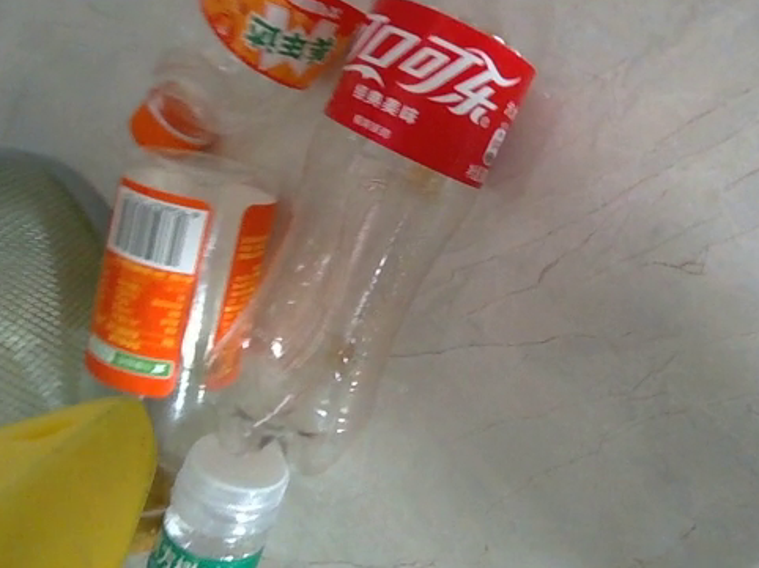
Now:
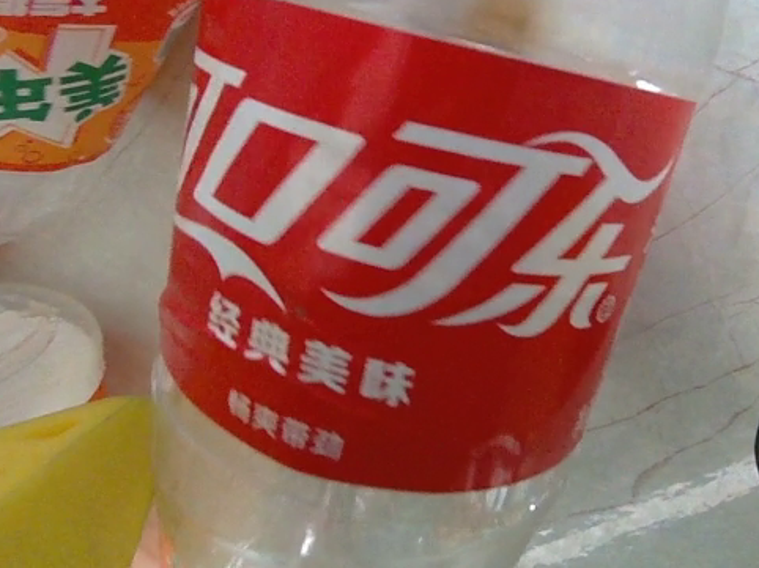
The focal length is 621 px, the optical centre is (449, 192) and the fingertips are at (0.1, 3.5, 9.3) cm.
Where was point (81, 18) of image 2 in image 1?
[329, 18]
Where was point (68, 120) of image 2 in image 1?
[305, 63]
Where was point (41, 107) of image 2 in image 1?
[299, 53]
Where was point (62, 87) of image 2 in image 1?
[310, 46]
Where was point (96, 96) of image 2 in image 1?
[318, 55]
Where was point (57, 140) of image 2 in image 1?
[297, 72]
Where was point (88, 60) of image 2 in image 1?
[323, 37]
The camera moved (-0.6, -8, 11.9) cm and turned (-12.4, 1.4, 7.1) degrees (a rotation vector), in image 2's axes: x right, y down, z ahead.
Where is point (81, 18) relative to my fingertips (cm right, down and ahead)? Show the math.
Match in image 1: (329, 18)
Lens distortion: small
With the camera's turn undone = (329, 18) rotated by (12.4, -1.4, -7.1) degrees = (270, -121)
Parallax in x = 270 − 81 = 189 px
Pixels from centre = 270 − 449 = -179 px
Depth = (focal length × move right − pixels from centre × move ahead) / parallax = (621 × (-0.6) − (-179) × 11.9) / 189 = (-372.6 − (-2130.1)) / 189 = 1757.5 / 189 = 9.3 cm
Right of the camera = (x − centre x) × depth / focal length = (81 − 449) × 9.3 / 621 = -5.5 cm
Down from the camera = (y − centre y) × depth / focal length = (18 − 192) × 9.3 / 621 = -2.6 cm
From the fingertips = (right, down, depth) − fingertips = (-5.5, -2.6, 9.3) − (0.1, 3.5, 9.3) = (-5.6, -6.1, 0.0) cm
If I closed now, would that point be between the fingertips? no
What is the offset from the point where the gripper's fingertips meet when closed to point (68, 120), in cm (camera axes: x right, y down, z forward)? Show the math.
Match in image 1: (305, 63)
Lens distortion: small
With the camera's turn undone = (305, 63) rotated by (12.4, -1.4, -7.1) degrees = (254, -65)
Parallax in x = 254 − 68 = 186 px
Pixels from centre = 254 − 449 = -195 px
Depth = (focal length × move right − pixels from centre × move ahead) / parallax = (621 × (-0.6) − (-195) × 11.9) / 186 = (-372.6 − (-2320.5)) / 186 = 1947.9 / 186 = 10.5 cm
Right of the camera = (x − centre x) × depth / focal length = (68 − 449) × 10.5 / 621 = -6.4 cm
Down from the camera = (y − centre y) × depth / focal length = (120 − 192) × 10.5 / 621 = -1.2 cm
From the fingertips = (right, down, depth) − fingertips = (-6.4, -1.2, 10.5) − (0.1, 3.5, 9.3) = (-6.5, -4.7, 1.2) cm
If I closed now, would that point be between the fingertips? no
